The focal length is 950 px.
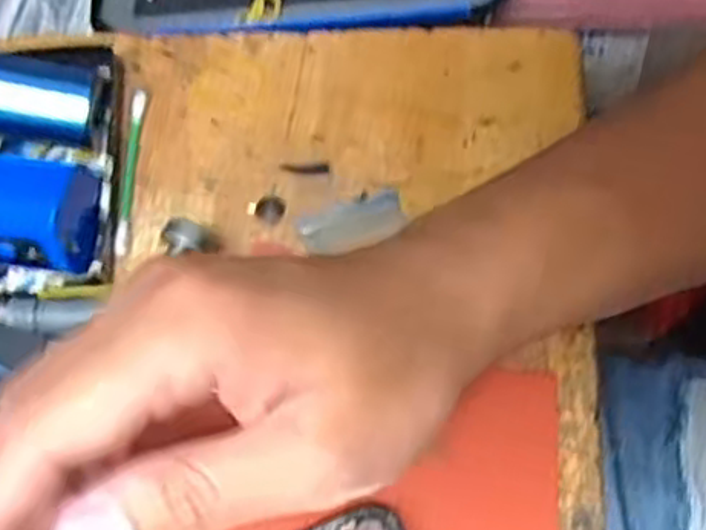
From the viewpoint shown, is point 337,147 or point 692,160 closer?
point 692,160

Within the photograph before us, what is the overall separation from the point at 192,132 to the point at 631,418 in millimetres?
253

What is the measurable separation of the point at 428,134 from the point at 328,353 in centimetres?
15.4

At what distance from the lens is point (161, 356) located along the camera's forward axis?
0.727ft

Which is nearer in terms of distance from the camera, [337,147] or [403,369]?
[403,369]

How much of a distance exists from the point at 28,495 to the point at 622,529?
0.315m

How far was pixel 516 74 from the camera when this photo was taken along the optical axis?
0.372m

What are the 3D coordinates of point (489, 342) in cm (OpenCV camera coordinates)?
(3.8, 2.2, 26.0)

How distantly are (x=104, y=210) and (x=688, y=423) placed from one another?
0.971 ft

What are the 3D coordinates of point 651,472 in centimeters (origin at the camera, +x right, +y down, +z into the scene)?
(14.7, 10.2, 44.8)

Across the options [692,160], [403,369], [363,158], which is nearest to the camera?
[403,369]

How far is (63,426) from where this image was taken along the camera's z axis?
8.60 inches

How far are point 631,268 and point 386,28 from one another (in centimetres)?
16.1

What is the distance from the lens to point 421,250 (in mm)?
270

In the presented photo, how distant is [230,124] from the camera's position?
0.379 meters

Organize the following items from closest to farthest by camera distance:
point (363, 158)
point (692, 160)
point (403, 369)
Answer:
point (403, 369), point (692, 160), point (363, 158)

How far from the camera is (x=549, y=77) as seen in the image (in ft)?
1.210

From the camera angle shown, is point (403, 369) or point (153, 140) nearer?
point (403, 369)

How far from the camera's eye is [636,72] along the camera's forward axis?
46.6 centimetres

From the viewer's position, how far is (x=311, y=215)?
0.358 m

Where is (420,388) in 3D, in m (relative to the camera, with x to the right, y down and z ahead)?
(0.018, 0.032, 0.245)

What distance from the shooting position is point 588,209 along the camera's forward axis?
27.9 cm

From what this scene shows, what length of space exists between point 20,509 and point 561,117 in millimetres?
238
